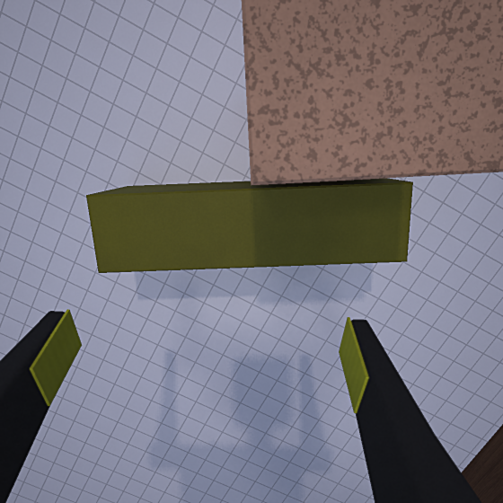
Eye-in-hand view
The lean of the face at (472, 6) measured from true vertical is 90 degrees.
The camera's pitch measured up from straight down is 15 degrees.
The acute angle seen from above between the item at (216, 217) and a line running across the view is 2 degrees.
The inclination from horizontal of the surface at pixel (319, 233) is 0 degrees.
